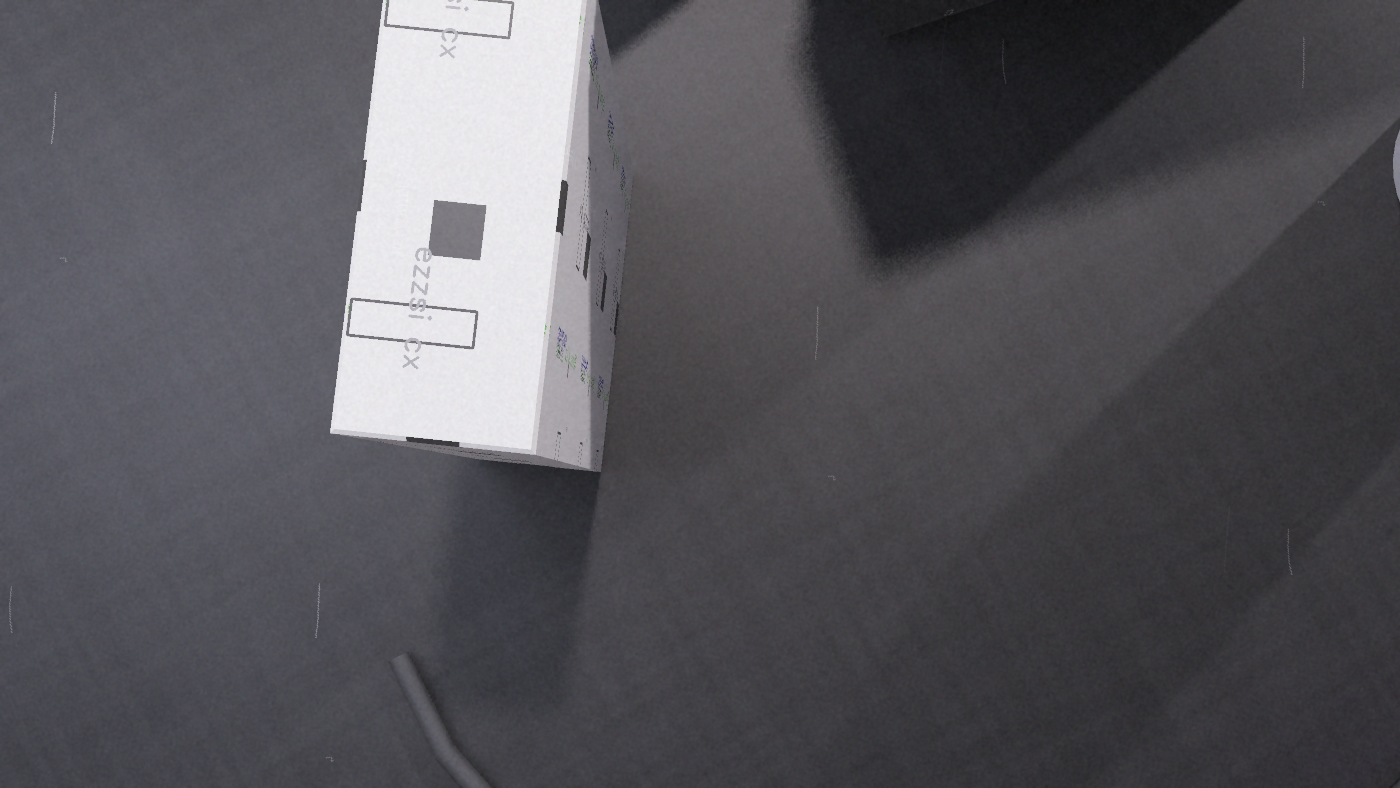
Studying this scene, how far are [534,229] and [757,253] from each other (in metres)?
0.18

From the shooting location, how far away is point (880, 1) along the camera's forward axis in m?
0.42

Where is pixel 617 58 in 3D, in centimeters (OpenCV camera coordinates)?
(-2.4, -9.7, 43.4)

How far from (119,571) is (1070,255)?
11.21 inches

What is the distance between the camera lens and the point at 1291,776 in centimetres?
42.0

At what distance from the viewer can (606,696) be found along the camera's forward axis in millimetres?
421

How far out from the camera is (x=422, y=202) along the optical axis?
0.26 metres

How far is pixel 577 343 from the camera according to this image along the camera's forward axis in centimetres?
31.3

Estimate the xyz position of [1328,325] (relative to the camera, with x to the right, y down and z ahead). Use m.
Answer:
(0.179, -0.020, 0.428)

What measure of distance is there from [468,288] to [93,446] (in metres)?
0.22

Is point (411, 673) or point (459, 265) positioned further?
point (411, 673)

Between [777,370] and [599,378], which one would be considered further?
[777,370]

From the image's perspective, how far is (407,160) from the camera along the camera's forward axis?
10.23 inches

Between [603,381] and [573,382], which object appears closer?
[573,382]

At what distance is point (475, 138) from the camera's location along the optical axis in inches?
10.24

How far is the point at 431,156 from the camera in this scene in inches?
10.24

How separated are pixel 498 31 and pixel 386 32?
0.02m

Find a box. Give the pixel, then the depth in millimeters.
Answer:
(488, 235), 259 millimeters
